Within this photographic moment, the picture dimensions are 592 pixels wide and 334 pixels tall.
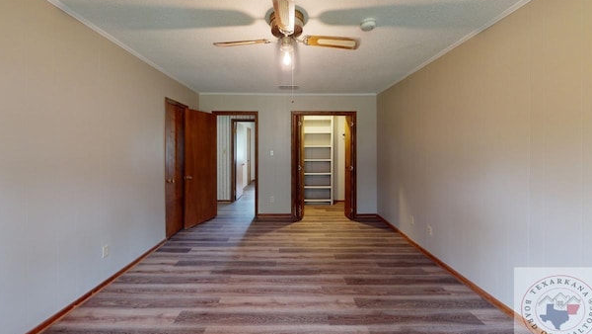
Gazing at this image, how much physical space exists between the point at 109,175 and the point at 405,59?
347 centimetres

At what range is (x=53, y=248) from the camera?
1.99m

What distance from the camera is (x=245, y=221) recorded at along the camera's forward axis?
4.96 metres

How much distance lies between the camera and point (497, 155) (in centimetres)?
229

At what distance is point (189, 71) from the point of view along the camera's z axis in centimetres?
370

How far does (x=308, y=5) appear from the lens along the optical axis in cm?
212

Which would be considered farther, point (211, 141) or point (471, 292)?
point (211, 141)

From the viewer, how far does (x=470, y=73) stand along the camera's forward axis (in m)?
2.62

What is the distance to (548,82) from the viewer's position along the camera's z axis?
1.88 metres

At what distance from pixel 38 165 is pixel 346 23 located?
2601 millimetres

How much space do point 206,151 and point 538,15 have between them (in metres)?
4.44

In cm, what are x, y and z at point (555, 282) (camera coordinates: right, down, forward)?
(174, 77, 187)

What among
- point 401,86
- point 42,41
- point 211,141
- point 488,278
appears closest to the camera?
point 42,41

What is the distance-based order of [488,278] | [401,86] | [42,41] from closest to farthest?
[42,41], [488,278], [401,86]

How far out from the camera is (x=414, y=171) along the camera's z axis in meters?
3.75

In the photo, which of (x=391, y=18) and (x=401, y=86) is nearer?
(x=391, y=18)

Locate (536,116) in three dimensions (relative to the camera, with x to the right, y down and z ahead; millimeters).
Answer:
(1676, -353, 1958)

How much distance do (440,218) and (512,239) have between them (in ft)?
3.22

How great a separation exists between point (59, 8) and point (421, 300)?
374 cm

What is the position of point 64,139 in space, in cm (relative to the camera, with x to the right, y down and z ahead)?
(-179, -21, 207)

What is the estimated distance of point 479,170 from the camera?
8.23ft

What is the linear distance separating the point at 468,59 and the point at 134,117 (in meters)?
3.52

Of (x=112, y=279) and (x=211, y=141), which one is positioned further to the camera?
(x=211, y=141)
